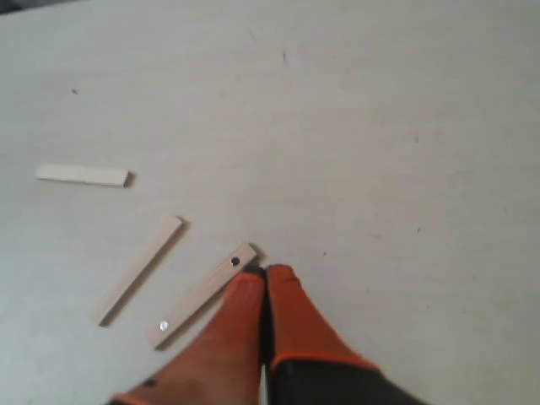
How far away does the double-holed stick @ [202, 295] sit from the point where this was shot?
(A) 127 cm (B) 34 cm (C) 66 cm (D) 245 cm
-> B
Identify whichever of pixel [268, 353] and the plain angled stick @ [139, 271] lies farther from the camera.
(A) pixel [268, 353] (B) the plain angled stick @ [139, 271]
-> B
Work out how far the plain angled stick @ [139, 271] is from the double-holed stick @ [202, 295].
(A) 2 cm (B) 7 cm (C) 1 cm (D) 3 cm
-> B
